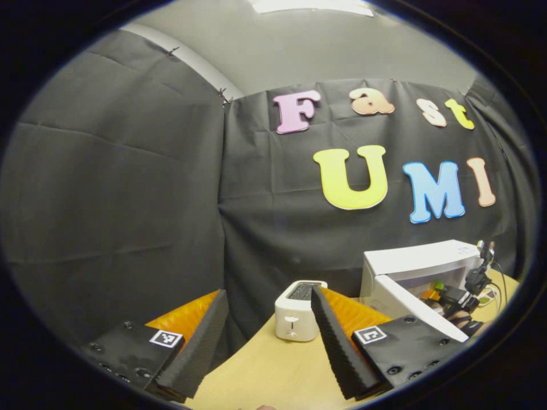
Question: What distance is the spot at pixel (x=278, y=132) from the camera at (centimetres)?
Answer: About 94.1cm.

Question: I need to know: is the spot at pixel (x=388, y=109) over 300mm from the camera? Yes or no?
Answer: yes

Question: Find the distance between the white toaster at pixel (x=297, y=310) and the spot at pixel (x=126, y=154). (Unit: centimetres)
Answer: 79.6cm or so.

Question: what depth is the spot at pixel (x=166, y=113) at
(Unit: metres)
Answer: Estimated at 0.640m.

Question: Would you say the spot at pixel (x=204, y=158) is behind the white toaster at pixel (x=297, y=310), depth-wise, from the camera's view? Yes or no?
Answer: yes

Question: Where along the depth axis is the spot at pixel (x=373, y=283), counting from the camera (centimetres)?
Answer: Depth: 38.8cm.

